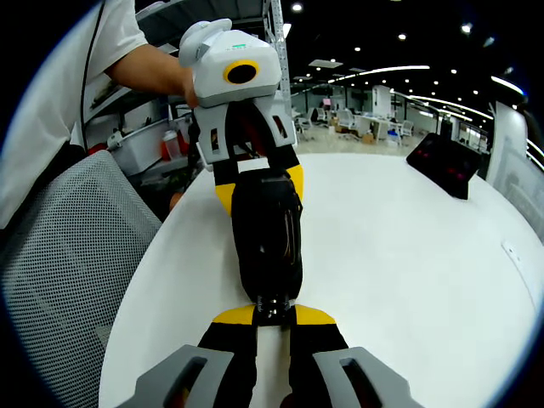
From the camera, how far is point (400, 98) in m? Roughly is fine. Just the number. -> 3.64
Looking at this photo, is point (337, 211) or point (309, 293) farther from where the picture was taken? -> point (337, 211)
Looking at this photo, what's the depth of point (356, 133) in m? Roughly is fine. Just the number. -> 4.00
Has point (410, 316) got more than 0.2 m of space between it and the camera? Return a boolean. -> False
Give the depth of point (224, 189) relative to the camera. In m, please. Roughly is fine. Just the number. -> 0.17
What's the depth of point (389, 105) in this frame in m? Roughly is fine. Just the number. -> 3.93
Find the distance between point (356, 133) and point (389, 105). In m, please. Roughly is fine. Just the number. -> 1.88
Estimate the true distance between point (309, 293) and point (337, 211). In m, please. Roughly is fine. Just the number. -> 0.13
